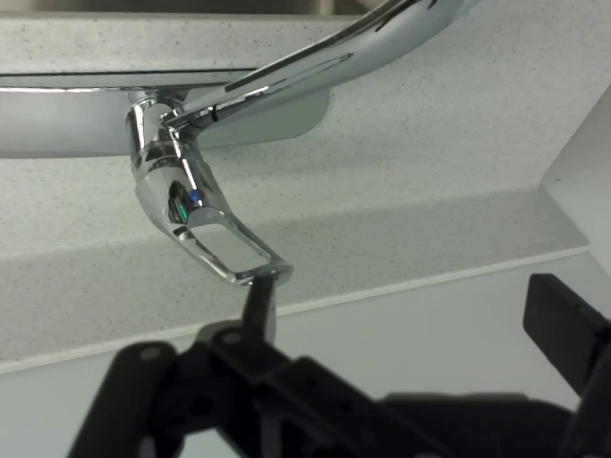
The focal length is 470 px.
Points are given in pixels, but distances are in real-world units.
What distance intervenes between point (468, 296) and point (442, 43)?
0.237 metres

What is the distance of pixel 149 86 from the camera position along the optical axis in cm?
31.2

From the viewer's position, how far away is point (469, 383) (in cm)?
40.0

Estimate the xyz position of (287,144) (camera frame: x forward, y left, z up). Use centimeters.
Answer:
(39.9, 1.6, 7.3)

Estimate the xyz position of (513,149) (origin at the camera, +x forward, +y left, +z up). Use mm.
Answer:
(506, -226, 87)

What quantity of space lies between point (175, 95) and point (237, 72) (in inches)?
1.80

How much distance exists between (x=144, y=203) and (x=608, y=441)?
0.835 feet

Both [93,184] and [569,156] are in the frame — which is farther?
[569,156]

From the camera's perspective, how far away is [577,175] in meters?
0.540

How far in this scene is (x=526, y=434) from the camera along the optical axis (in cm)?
8.5

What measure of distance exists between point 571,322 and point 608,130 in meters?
0.474

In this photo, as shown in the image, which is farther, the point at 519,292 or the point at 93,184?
the point at 519,292

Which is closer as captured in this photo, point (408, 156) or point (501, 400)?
point (501, 400)

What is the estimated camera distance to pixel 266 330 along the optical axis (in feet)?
0.411

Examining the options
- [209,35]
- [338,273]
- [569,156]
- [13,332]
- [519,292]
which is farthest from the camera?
[569,156]

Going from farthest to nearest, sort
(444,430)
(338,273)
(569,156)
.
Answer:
(569,156) → (338,273) → (444,430)

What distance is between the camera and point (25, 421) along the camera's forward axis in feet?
1.084

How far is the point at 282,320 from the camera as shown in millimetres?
412

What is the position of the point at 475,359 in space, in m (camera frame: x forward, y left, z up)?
(0.416, -0.152, -0.116)

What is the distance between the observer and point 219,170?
39.8 centimetres

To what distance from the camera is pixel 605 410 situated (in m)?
0.082

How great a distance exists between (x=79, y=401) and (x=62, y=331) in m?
0.055

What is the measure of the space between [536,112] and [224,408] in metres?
0.467
